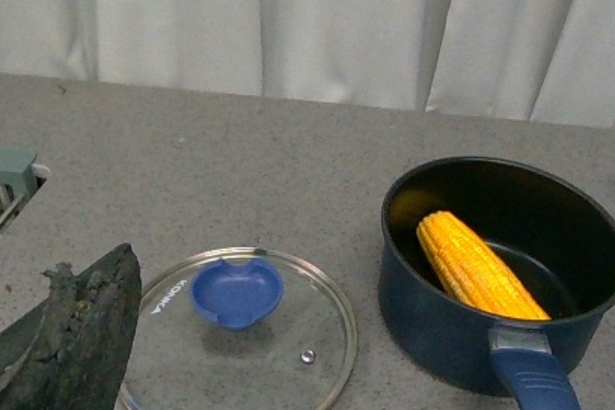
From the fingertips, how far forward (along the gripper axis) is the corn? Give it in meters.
0.236
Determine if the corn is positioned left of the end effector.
no
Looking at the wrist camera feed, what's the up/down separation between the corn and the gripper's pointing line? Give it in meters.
down 0.207
